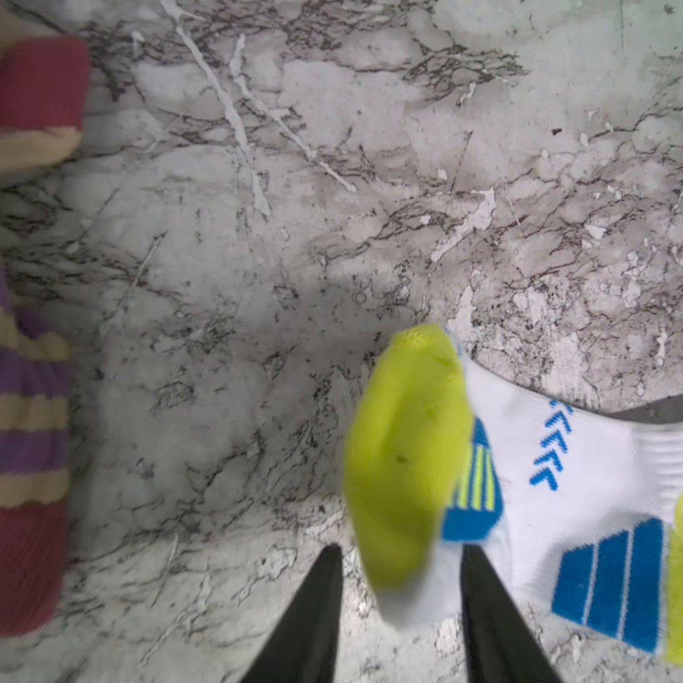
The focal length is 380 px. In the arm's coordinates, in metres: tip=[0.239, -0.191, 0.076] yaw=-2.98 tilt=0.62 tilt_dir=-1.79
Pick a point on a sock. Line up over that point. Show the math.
Sock: pixel (631, 525)
Going straight down, the gripper lands at: (373, 526)
Error right in the image ≈ 0.137 m
Error up in the image ≈ -0.022 m
Image right, in the arm's axes = (cos(yaw), sin(yaw)) = (cos(-2.98), sin(-2.98)) = (-0.987, -0.161)
Image up, in the arm's axes = (-sin(yaw), cos(yaw)) = (0.161, -0.987)
Move = error right × image right + error up × image up = 0.137 × (-0.987, -0.161) + (-0.022) × (0.161, -0.987) = (-0.139, 0.000) m
Target = tip + move = (0.239, -0.191) + (-0.139, 0.000) = (0.100, -0.191) m
Distance to move = √((-0.139)² + 0.000²) = 0.139 m
Lined up before moving (within 0.02 m)? 0.139 ≥ 0.02, so no
